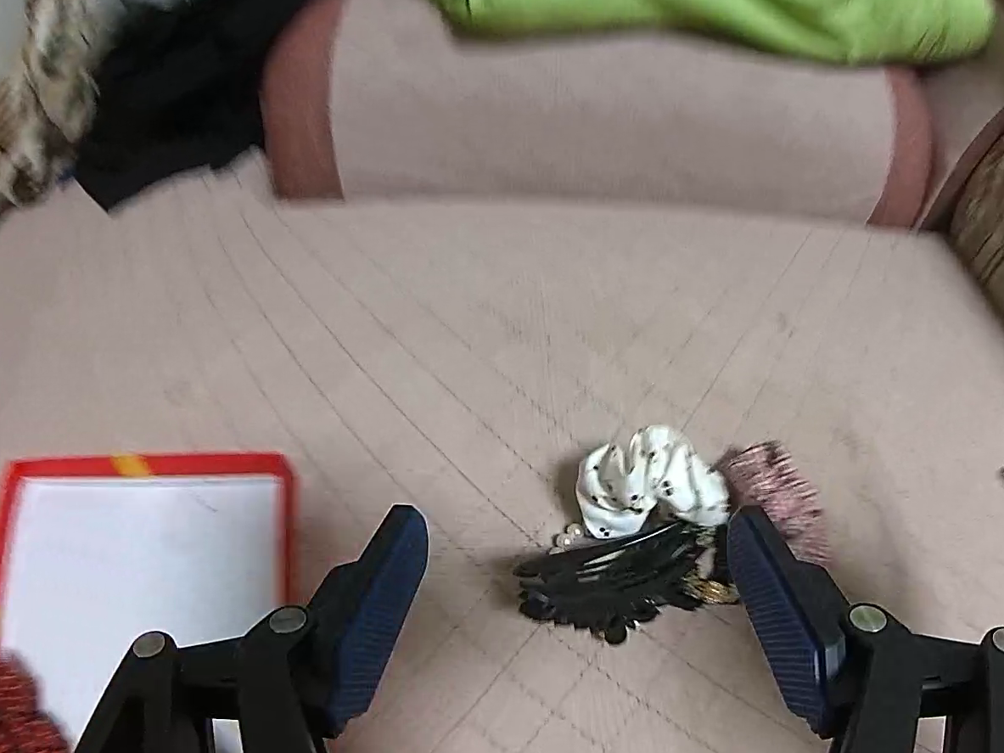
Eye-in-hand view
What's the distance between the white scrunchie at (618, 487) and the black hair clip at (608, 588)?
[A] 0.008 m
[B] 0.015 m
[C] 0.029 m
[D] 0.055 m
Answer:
D
